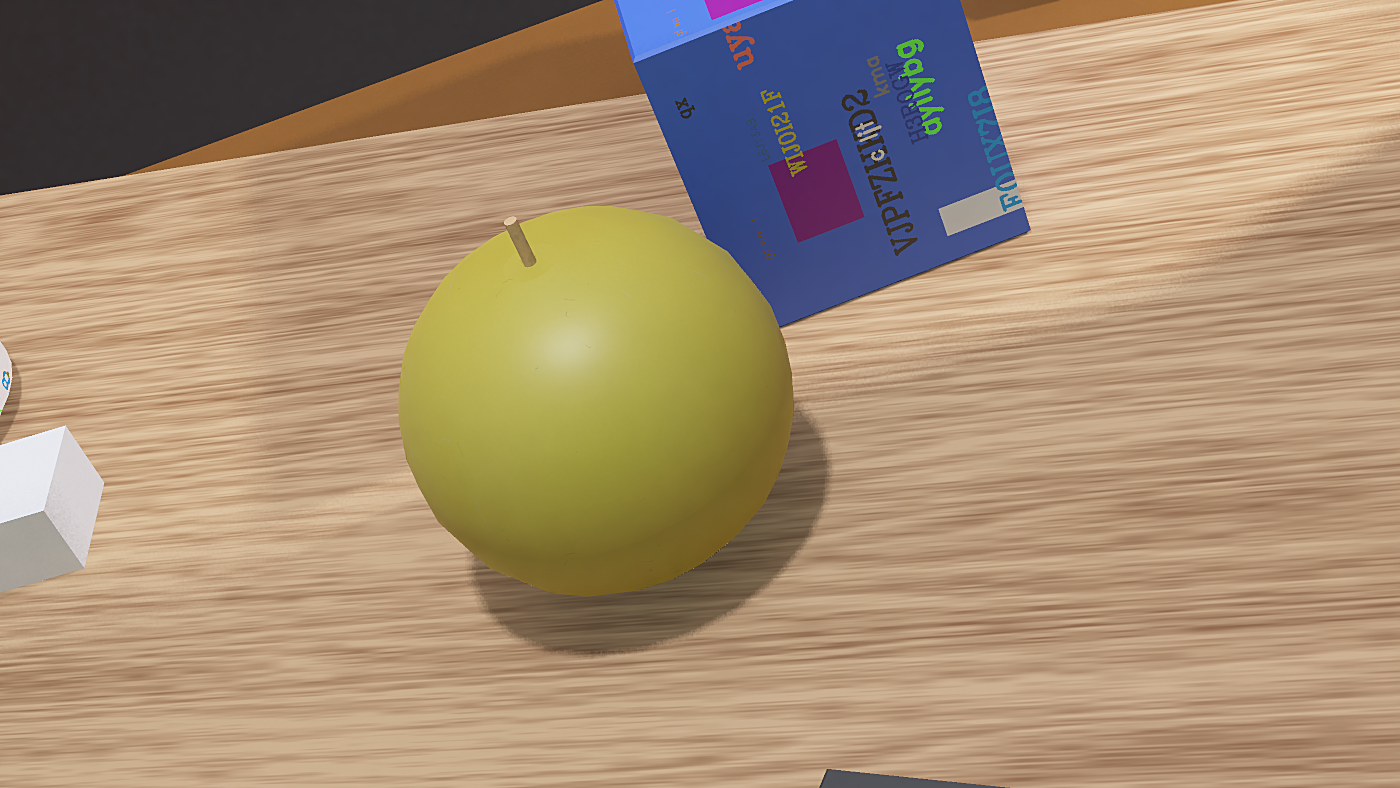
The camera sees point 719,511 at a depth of 44 centimetres.
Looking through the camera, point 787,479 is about 48 centimetres away.
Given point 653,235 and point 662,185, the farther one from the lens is point 662,185.
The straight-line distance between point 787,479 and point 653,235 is 7 centimetres.
